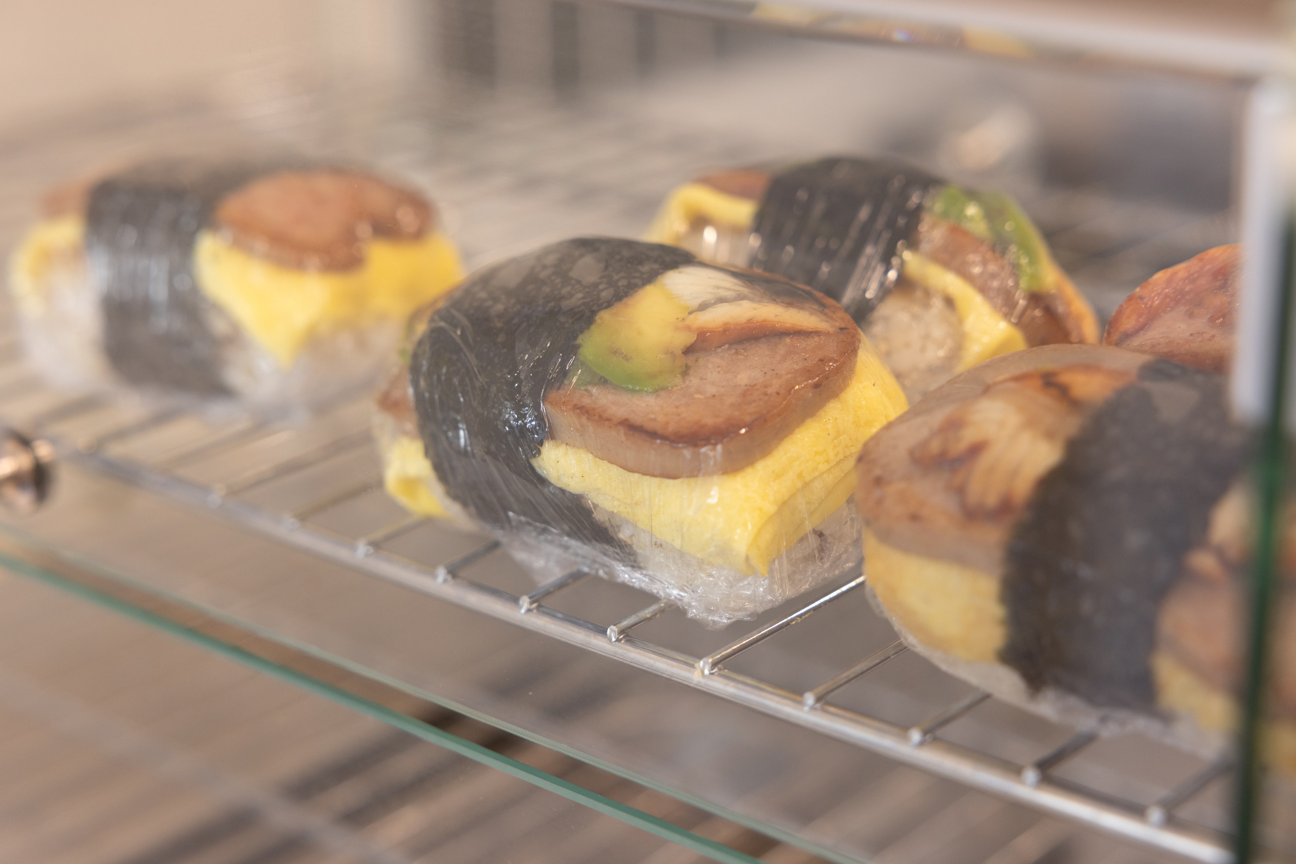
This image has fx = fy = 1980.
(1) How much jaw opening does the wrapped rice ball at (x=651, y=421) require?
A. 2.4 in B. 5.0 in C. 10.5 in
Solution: A.
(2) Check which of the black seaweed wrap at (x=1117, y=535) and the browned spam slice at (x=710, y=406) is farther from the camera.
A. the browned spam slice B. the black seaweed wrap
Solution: A.
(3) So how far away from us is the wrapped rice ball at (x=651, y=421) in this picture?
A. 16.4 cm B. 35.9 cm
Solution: B.
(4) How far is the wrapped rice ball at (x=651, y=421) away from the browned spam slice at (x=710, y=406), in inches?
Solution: 0.4 in
